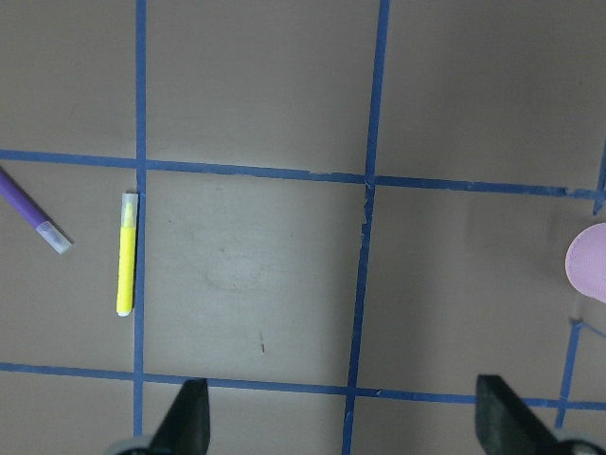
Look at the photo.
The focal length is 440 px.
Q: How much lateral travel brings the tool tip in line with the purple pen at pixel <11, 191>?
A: Left 32.3 cm.
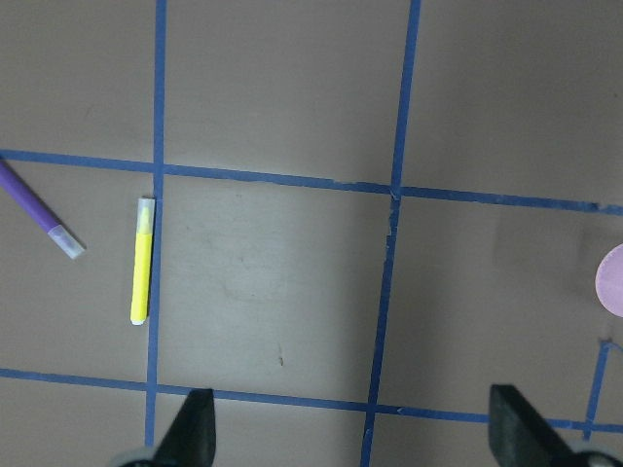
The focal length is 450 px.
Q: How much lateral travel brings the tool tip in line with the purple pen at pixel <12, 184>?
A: Left 31.8 cm.
